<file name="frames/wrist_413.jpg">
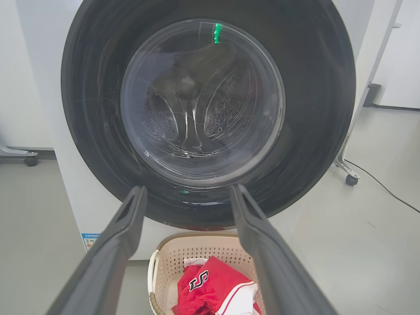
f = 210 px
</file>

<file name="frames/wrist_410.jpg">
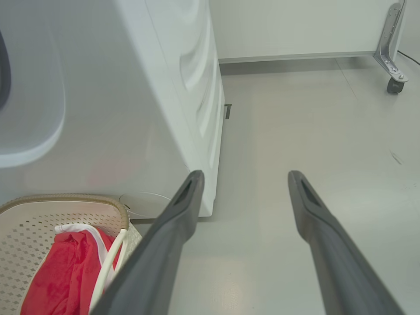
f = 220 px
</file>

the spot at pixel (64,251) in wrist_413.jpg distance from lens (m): 0.521
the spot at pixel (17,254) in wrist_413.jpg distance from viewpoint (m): 0.470
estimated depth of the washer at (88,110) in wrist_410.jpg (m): 0.270
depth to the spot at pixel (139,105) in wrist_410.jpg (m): 0.261
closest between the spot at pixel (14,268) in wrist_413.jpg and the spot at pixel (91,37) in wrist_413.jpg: spot at pixel (91,37) in wrist_413.jpg
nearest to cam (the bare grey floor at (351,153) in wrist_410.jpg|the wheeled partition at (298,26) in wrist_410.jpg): bare grey floor
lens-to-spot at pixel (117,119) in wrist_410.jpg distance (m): 0.278
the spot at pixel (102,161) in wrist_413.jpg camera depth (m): 0.402
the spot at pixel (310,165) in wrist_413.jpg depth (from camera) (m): 0.398
